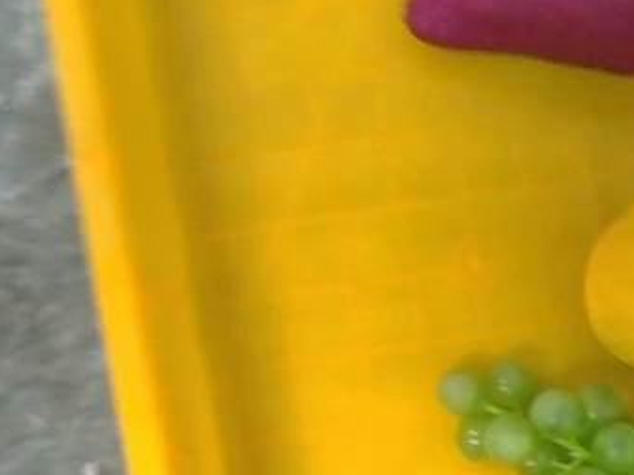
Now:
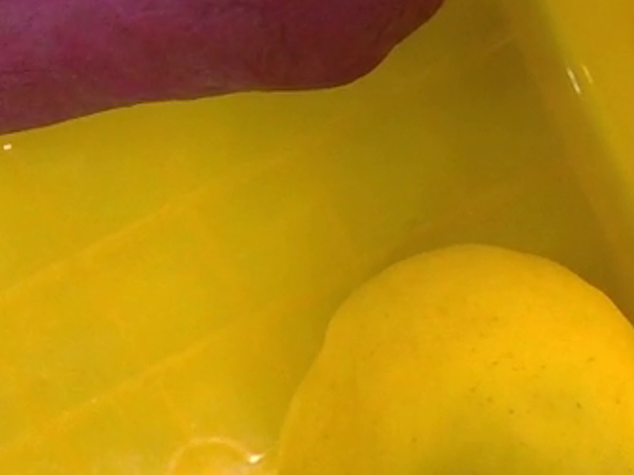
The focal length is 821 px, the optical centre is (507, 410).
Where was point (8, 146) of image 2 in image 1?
[445, 60]
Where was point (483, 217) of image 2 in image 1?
out of view
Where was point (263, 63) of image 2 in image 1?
[607, 47]
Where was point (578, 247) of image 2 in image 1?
out of view
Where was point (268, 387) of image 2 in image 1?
[523, 222]
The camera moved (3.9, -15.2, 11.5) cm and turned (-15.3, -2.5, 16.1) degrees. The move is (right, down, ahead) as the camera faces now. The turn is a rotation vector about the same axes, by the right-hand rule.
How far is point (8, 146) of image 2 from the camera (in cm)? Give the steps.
Same point in image 1: (445, 60)
Lens distortion: small
Without the rotation = (445, 60) rotated by (15.3, 2.5, -16.1) degrees = (330, -201)
Disparity in y = -201 - 146 = -347 px
Pixels from centre = -201 - 410 = -611 px
Depth = (focal length · move down - pixels from centre · move ahead) / disparity = (821 · (-15.2) - (-611) · 11.5) / (-347) = (-12479.2 - (-7026.5)) / (-347) = -5452.7 / (-347) = 15.7 cm
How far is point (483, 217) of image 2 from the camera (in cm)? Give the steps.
Same point in image 1: out of view, so can't triangulate
Depth by eye ≈ 17.4 cm
